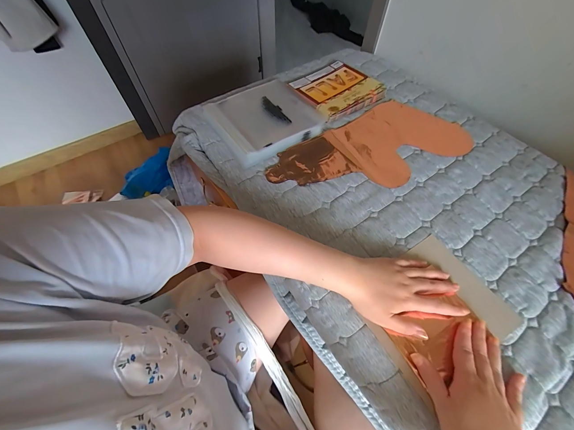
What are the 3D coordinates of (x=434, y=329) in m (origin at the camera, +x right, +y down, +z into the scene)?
(0.212, 0.164, 0.363)

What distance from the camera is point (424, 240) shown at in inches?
17.01

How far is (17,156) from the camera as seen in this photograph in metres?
1.239

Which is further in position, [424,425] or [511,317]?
[511,317]

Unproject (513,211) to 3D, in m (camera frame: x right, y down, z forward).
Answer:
(0.418, -0.007, 0.466)

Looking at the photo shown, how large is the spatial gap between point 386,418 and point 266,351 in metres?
0.277

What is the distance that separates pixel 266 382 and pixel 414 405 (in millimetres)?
363

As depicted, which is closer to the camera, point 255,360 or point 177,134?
point 255,360

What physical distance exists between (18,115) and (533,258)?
1.897 metres

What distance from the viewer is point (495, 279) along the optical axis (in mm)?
399

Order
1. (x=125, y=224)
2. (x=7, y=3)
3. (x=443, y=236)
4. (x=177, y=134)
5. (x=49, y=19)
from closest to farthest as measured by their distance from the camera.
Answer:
(x=125, y=224), (x=443, y=236), (x=177, y=134), (x=7, y=3), (x=49, y=19)

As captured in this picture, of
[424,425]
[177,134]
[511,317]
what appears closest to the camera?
[424,425]

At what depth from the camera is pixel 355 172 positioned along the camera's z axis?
0.510 metres

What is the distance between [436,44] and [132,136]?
158.6 centimetres

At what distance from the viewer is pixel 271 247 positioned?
33.9 cm

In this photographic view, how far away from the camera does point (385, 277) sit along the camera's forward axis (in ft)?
1.171

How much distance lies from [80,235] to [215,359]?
38.1cm

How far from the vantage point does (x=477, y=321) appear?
0.354 meters

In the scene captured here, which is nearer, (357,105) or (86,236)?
(86,236)

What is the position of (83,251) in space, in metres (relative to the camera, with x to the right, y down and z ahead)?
(-0.183, 0.032, 0.226)

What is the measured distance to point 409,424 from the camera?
0.321 m

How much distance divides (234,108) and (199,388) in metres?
0.541

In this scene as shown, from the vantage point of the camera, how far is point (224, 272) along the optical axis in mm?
713
